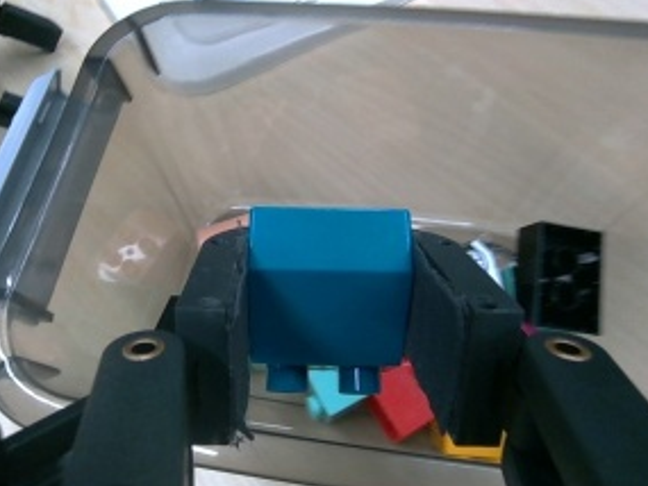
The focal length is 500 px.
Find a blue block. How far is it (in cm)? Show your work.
Position in the image: (328, 253)
Endpoints: (327, 363), (331, 209)
Span in the image = √((331 − 327)² + (363 − 209)²) = 154 px
Real span ≈ 3.1 cm
Distance = focal length × real span ÷ span in the image = 500 × 3.1 ÷ 154 = 10.1 cm
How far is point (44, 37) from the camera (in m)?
0.361
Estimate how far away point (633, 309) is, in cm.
20.3
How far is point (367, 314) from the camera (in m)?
0.096
